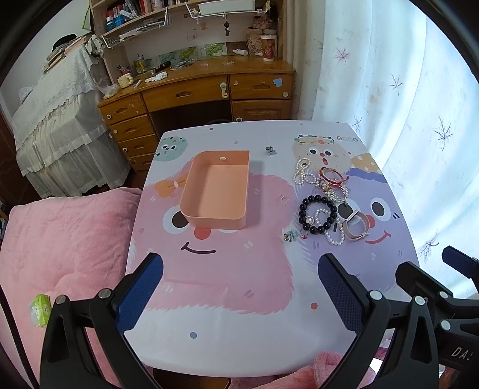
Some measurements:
The real-world width of the orange box at (215, 192) is close to 0.137 meters.
Between the pink blanket at (83, 232) and the orange box at (215, 192), the object deeper in the scene is the pink blanket.
